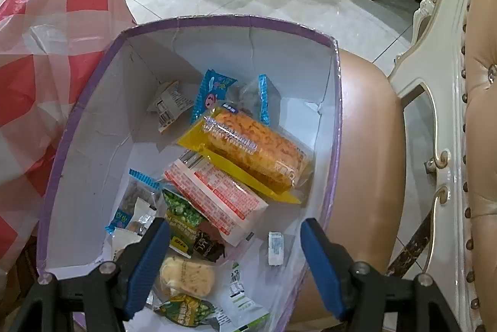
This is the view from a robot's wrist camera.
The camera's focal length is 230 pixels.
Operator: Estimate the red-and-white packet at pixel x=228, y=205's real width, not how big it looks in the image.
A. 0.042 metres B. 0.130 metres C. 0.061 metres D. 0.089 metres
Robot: A
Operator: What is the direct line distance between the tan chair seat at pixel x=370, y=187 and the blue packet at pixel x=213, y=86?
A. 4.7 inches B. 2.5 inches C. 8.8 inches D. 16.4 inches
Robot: C
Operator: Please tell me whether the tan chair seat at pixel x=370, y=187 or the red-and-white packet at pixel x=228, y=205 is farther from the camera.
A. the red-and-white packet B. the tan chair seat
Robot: B
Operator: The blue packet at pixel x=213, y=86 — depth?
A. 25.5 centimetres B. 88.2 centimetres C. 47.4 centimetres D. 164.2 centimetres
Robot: A
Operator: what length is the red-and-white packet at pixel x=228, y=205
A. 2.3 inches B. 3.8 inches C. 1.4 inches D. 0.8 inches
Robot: B
